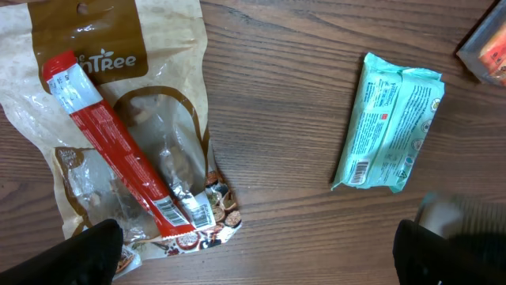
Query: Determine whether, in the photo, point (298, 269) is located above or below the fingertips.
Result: below
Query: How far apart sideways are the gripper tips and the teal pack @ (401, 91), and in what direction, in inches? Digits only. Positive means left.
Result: -4.9
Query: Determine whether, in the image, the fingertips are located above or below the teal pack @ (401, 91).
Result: below
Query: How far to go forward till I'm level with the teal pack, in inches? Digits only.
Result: 5.6
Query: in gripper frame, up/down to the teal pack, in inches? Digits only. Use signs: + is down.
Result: -0.7
